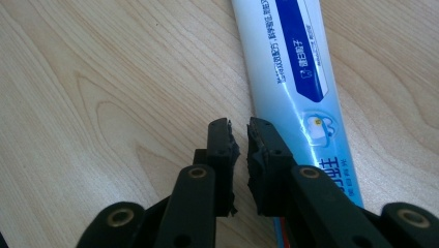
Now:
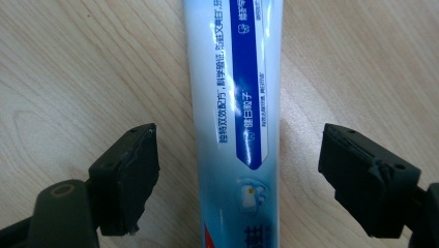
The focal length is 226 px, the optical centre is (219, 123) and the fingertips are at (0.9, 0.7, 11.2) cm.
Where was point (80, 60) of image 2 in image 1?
[149, 57]
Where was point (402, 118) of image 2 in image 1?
out of view
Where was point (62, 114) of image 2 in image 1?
[134, 101]
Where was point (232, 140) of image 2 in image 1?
[290, 79]
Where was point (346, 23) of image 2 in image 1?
out of view
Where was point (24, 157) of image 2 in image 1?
[101, 141]
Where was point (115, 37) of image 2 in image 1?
[177, 36]
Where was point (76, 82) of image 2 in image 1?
[145, 73]
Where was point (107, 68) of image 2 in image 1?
[170, 59]
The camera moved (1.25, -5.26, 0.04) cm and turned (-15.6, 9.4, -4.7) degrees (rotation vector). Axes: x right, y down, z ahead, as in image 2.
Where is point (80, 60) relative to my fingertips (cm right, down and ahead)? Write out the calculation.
Same point in image 1: (149, 57)
Lens distortion: small
Without the rotation = (149, 57) rotated by (15.6, -9.4, 4.7) degrees = (102, -35)
Shift in y = -35 - 60 = -95 px
Pixels from centre = -35 - 123 = -158 px
Depth = (focal length · move down - pixels from centre · move ahead) / shift = (226 · (-5.26) - (-158) · 0.04) / (-95) = (-1188.76 - (-6.32)) / (-95) = -1182.44 / (-95) = 12.4 cm
Right of the camera = (x - centre x) · depth / focal length = (80 - 219) · 12.4 / 226 = -7.6 cm
Down from the camera = (y - centre y) · depth / focal length = (60 - 123) · 12.4 / 226 = -3.5 cm
Offset = (right, down, depth) - fingertips = (-7.6, -3.5, 12.4) - (0.9, 0.7, 11.2) = (-8.5, -4.2, 1.2) cm
Would closing now pinch that exact spot? no
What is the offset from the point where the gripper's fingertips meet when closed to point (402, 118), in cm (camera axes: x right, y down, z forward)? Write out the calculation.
Same point in image 1: out of view, so can't triangulate
Depth ≈ 12.8 cm
Right of the camera = (x - centre x) · depth / focal length = (402 - 219) · 12.8 / 226 = 10.4 cm
Down from the camera = (y - centre y) · depth / focal length = (118 - 123) · 12.8 / 226 = -0.3 cm
Offset = (right, down, depth) - fingertips = (10.4, -0.3, 12.8) - (0.9, 0.7, 11.2) = (9.5, -1.0, 1.6) cm
Would closing now pinch that exact spot? no
